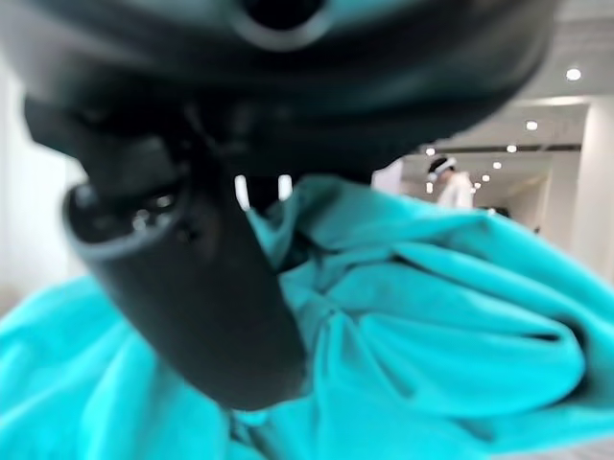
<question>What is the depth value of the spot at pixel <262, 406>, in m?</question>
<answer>Roughly 0.10 m.</answer>
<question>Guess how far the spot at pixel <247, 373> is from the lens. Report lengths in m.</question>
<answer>Roughly 0.09 m.</answer>
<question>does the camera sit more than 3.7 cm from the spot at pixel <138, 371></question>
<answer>Yes.</answer>
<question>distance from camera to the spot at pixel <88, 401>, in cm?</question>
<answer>Roughly 9 cm.</answer>
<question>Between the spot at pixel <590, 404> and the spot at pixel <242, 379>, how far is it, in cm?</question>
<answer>Roughly 11 cm.</answer>
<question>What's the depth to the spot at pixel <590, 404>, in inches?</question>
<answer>Roughly 4 in.</answer>
